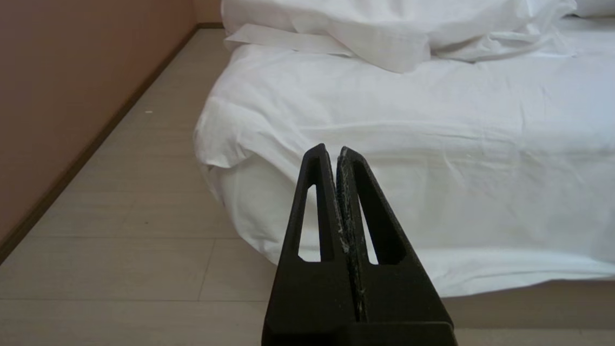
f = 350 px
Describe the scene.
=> A black two-fingered gripper points toward a bed covered in rumpled white bedding that hangs over its edge. To the left is a strip of pale floor beside a brownish-pink wall with a dark baseboard.
Which one's further back, point (428, 8) or point (202, 77)?
=> Point (202, 77).
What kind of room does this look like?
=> It looks like a bedroom with a pale, wood-look floor.
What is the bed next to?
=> The bed is next to a strip of open floor that runs along the wall on the left.
Along the viewing direction, how far away is the point located at (384, 14)?
=> 0.476 m.
